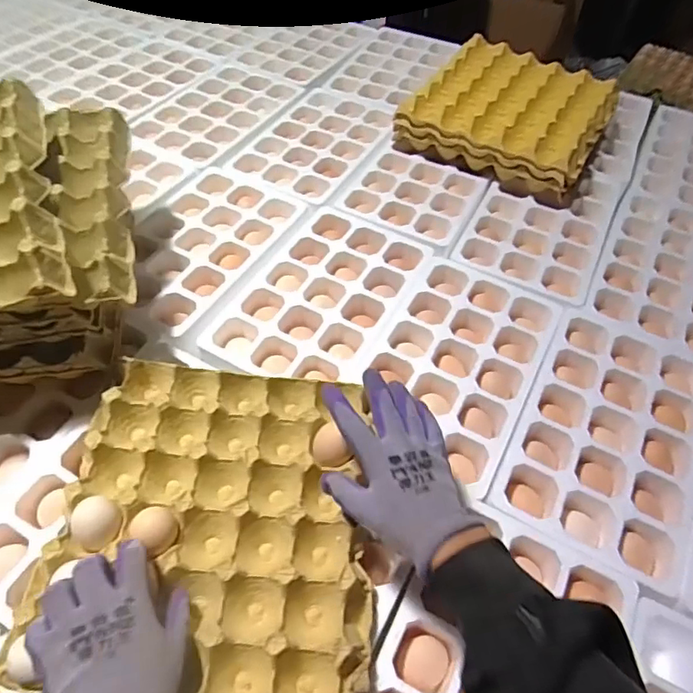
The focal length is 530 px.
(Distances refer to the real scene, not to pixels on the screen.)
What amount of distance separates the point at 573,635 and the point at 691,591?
0.827 ft

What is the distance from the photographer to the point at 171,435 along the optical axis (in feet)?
1.779

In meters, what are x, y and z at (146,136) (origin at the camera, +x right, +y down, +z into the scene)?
(-0.349, -0.365, 0.918)

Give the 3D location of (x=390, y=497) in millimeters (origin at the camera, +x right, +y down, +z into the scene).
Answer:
(33, 113, 394)

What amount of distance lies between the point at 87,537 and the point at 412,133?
0.745 meters

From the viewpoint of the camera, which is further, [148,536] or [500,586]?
[148,536]

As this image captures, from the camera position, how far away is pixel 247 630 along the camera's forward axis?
45.0 centimetres

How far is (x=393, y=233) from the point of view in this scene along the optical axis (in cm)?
76.7

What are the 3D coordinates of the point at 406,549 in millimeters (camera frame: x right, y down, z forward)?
(43, 145, 377)

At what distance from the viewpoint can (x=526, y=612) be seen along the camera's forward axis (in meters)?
0.329

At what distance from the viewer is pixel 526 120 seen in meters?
0.856

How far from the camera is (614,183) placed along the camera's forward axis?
91.1 centimetres

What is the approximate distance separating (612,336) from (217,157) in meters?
0.660

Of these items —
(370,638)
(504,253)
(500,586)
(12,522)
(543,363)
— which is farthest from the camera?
(504,253)

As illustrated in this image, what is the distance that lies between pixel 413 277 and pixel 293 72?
0.620 metres

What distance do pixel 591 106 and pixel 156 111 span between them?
760mm

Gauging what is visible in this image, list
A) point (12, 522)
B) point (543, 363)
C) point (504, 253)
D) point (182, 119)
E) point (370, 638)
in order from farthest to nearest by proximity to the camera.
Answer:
1. point (182, 119)
2. point (504, 253)
3. point (543, 363)
4. point (12, 522)
5. point (370, 638)

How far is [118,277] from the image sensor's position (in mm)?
545

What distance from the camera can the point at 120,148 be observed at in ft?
2.138

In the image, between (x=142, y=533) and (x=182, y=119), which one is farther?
(x=182, y=119)

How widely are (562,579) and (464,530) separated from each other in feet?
0.581

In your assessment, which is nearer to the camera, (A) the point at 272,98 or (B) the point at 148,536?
(B) the point at 148,536

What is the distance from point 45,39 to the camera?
1.120m
